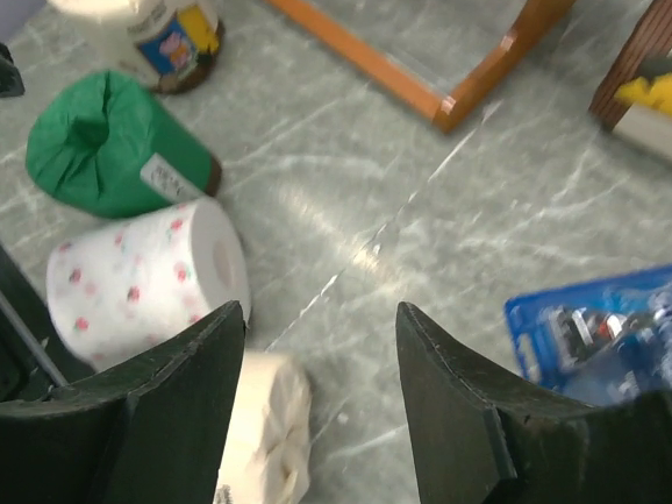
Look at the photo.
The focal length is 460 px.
Input: If your eyes travel up the frame, which of the green roll at (107, 151) or the white roll at (130, 283) is the final one they meet?
Output: the green roll
Input: Sliding the cream-wrapped roll at (264, 477) toward the green roll at (107, 151)? Push it left or right, as the camera sees it?
Output: left
Input: Moving the center of a region of interest from the blue packet at (602, 341) over to the white roll at (130, 283), is the horizontal move to the left or right?
Output: left
Input: Counting pixel columns from the left edge, does the white roll at (130, 283) come before the middle column?
Output: yes
Input: An instruction says 'move ___ from the green roll at (107, 151) to reach the cream-wrapped roll at (264, 477)' in the camera's view. Which word would make it wrong, left or right?
Output: left
Input: A graduated filter darkens the photo progressively toward its top edge. Which of the cream-wrapped roll at (264, 477) or the blue packet at (602, 341) gets darkened more?
Output: the blue packet
